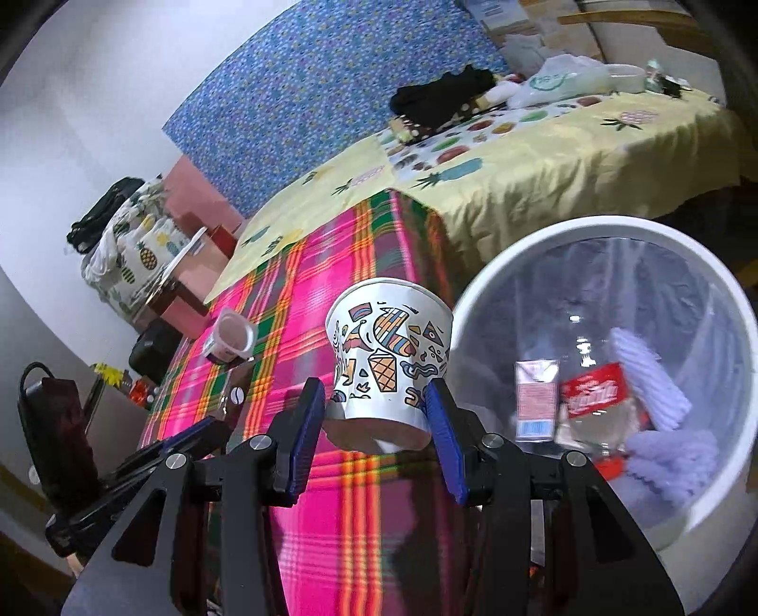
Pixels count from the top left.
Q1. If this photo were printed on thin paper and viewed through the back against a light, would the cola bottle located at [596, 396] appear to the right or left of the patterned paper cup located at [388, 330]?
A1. Left.

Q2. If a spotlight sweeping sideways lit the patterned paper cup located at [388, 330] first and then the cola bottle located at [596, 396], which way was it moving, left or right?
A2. Right.

